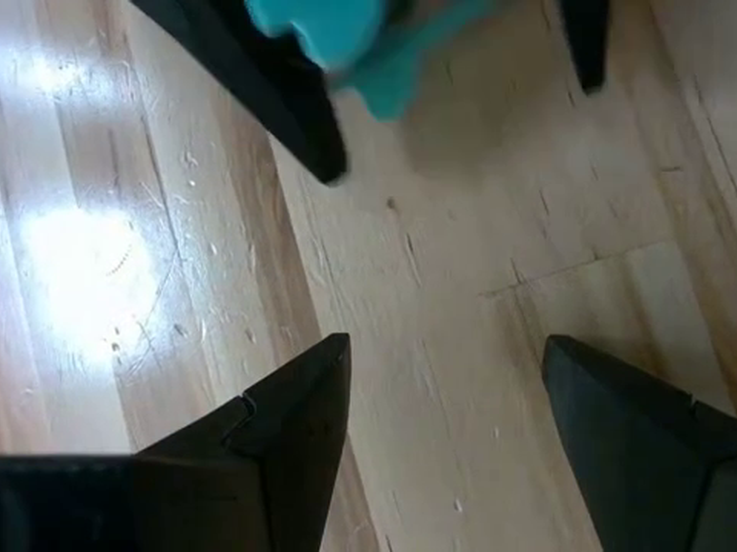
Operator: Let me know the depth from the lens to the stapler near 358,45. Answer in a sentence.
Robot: Its depth is about 3.5 inches.
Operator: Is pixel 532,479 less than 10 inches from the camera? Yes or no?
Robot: Yes
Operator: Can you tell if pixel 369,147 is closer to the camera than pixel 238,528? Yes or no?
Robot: No
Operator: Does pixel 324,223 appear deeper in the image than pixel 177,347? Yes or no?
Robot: No
